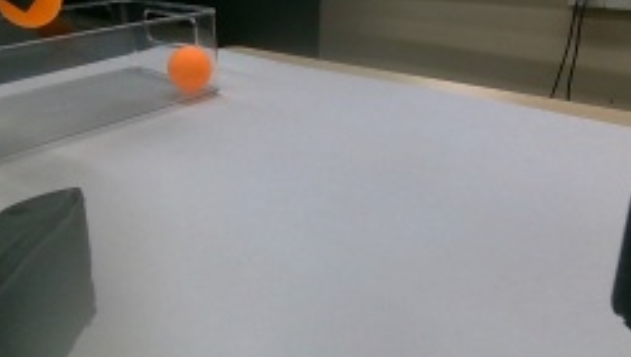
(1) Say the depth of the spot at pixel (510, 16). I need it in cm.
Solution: about 153.9 cm
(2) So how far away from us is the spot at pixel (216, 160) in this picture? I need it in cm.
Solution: about 37.5 cm
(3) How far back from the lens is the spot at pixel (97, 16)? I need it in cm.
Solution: about 54.2 cm
